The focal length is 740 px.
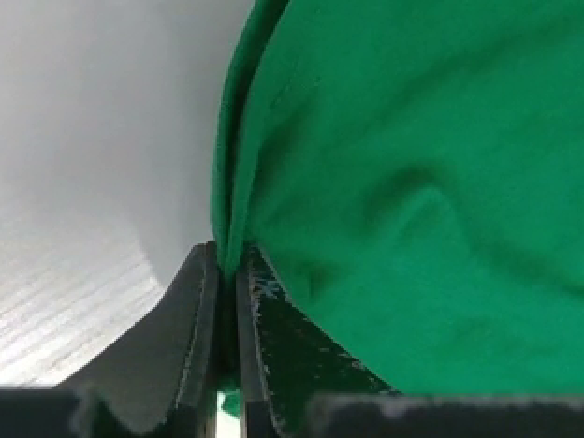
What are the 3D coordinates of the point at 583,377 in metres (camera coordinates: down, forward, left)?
(0.044, 0.216, -0.082)

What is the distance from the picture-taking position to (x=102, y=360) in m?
0.087

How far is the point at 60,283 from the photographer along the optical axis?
16.8 cm

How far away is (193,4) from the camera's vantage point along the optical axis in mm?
156

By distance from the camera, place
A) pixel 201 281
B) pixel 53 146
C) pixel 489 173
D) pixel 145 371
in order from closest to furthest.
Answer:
1. pixel 145 371
2. pixel 201 281
3. pixel 53 146
4. pixel 489 173

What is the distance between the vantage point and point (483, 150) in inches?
7.26

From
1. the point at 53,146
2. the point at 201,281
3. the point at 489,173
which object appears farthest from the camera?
the point at 489,173

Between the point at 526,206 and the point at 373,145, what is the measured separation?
0.045 metres

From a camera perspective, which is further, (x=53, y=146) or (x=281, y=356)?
(x=53, y=146)

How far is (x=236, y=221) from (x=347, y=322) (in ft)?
0.161

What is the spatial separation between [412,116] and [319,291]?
1.89 inches

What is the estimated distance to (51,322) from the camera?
0.559 feet

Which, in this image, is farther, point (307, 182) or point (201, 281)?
point (307, 182)

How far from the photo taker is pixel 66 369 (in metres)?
0.175

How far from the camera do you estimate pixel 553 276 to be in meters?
0.199

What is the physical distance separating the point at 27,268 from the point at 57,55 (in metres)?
0.049

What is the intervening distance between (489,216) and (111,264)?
3.72 inches

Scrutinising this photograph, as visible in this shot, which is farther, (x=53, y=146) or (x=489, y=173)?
(x=489, y=173)

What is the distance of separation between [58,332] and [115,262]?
0.070 ft

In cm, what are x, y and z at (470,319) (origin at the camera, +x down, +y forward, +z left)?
(2.6, 19.9, -4.7)

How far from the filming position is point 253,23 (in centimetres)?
15.9

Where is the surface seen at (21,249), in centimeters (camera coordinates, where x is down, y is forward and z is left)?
(0.7, 16.2, 6.1)

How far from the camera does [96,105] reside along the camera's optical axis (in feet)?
0.515
